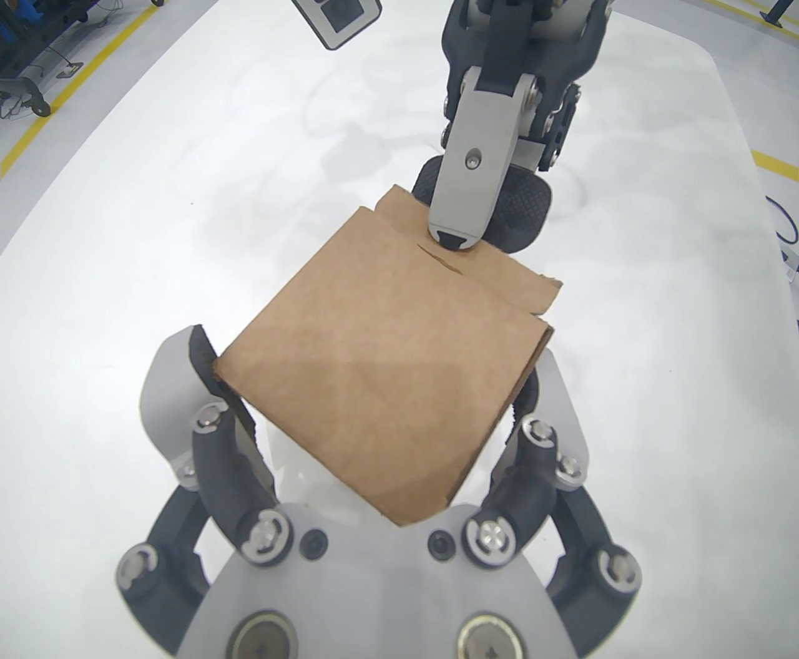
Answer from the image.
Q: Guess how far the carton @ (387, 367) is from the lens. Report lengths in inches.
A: About 3.8 in.
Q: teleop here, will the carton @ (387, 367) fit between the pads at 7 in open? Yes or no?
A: Yes.
